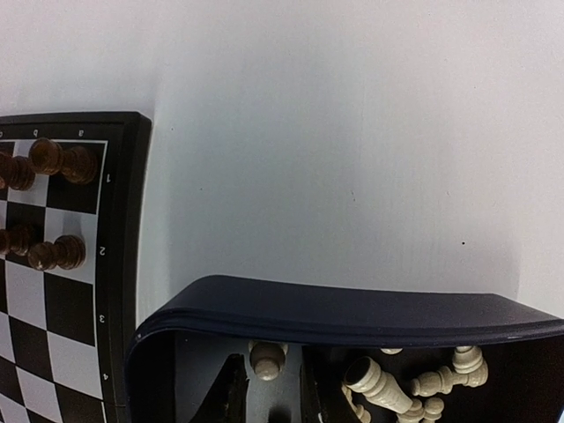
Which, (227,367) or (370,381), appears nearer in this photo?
(227,367)

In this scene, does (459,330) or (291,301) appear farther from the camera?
(291,301)

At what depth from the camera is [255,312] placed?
3.32 inches

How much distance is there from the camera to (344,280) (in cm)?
13.3

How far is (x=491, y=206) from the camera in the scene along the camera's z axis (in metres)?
0.133

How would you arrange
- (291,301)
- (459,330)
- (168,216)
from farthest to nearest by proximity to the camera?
1. (168,216)
2. (291,301)
3. (459,330)

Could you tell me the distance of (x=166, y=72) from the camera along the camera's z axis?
0.437 feet

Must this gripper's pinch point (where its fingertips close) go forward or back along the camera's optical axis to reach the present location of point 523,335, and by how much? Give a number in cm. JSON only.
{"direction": "back", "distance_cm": 2.0}

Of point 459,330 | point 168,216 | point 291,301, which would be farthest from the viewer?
point 168,216

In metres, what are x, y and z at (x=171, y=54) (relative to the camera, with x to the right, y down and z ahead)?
(-0.053, -0.080, 0.133)

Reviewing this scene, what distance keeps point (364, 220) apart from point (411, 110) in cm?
6.0

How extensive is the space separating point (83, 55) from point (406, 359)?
23.9 cm

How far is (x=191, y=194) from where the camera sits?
0.132 meters

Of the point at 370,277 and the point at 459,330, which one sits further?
the point at 370,277

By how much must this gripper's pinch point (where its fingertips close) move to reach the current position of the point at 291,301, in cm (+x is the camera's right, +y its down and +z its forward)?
(0.6, -2.1, 0.9)

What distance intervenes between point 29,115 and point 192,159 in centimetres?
9.8

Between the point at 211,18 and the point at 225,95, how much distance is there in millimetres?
47

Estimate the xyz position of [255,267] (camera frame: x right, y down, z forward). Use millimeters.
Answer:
(-9, 25, 132)

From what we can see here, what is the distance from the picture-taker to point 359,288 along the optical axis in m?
0.133

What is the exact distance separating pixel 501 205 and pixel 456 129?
0.161 ft

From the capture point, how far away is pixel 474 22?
0.441 feet

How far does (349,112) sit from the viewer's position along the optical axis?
13.3 cm

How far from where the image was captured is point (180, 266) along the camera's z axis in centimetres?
13.2

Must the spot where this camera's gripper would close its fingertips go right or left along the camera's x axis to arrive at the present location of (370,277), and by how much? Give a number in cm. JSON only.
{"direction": "right", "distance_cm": 4.4}

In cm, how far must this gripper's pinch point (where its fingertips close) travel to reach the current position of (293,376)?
4.6

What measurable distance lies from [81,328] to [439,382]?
0.577 ft

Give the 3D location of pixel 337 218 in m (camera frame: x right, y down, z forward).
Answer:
(0.028, 0.003, 0.133)
